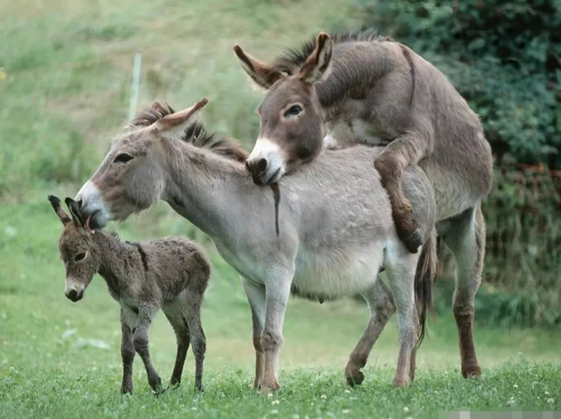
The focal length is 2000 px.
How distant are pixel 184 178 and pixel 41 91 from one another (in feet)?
83.9

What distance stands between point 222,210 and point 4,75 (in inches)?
1048

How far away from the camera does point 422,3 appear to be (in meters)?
32.9

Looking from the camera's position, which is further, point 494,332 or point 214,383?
point 494,332

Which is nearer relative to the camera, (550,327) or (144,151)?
(144,151)

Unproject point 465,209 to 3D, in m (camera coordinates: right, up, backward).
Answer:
(1.72, 0.00, -18.55)

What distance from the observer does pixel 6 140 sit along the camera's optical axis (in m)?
36.8

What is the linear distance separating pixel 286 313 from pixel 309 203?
15.2 meters

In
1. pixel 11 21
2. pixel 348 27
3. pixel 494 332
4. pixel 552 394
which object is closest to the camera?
pixel 552 394

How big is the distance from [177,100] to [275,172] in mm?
21061

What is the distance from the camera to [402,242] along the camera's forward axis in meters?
16.8

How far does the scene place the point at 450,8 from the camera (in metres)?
32.5

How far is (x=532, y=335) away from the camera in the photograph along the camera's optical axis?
96.4 ft

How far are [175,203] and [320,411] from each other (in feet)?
10.3

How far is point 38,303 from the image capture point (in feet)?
94.4

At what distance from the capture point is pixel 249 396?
14.8m

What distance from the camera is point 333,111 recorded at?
1705 centimetres

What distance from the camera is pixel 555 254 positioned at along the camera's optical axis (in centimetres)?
3061

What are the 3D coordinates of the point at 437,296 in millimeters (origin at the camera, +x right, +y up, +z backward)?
(2448, -1360, -31112)

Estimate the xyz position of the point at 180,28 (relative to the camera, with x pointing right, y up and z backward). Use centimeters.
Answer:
(-222, 400, -4418)

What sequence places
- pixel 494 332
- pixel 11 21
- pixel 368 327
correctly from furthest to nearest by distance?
pixel 11 21, pixel 494 332, pixel 368 327

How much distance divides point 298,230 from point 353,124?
2018 millimetres
